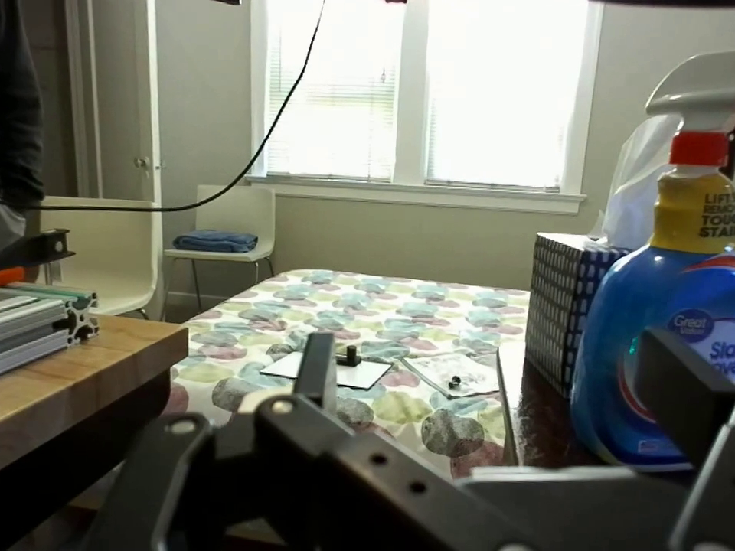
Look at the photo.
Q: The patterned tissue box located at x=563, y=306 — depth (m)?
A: ~0.48m
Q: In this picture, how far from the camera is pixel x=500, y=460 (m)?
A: ~1.13m
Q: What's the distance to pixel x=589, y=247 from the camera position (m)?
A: ~0.46m
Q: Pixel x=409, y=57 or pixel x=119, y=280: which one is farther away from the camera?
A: Pixel x=409, y=57
